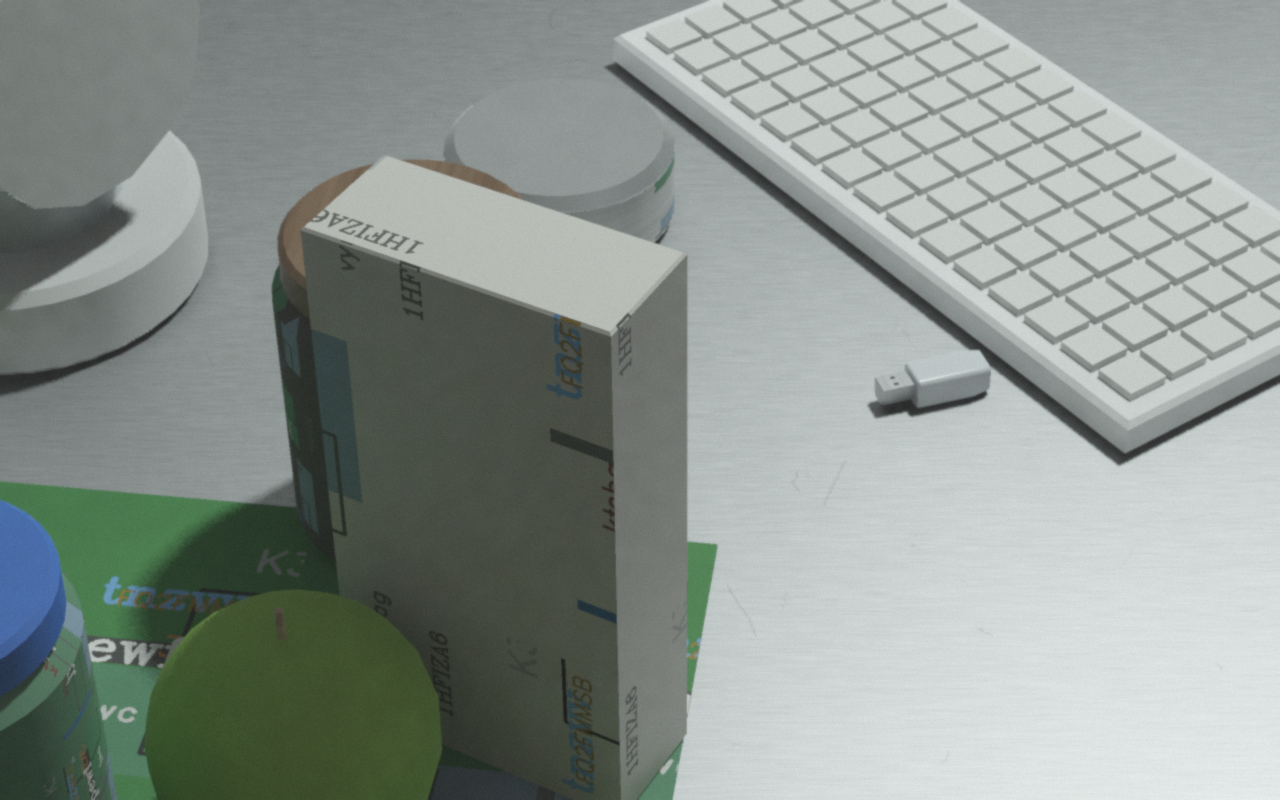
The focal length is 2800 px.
Please tell me whether the can at pixel (574, 151) or the box at pixel (511, 466) is farther from the camera. The can
Please tell me the depth of the keyboard at pixel (993, 194) as seen from the camera. Report lengths in centimetres. 103 centimeters
So how far away from us is the plug at pixel (936, 379) in this picture? Report lengths in centimetres. 95 centimeters
How far away from the viewer does the spot at (329, 445) sit? Report lengths in centimetres. 78 centimeters
How far back from the lens is the spot at (592, 437)? Report lengths in centimetres. 72 centimeters
distance camera the spot at (327, 364)
Report lengths in centimetres. 76 centimeters
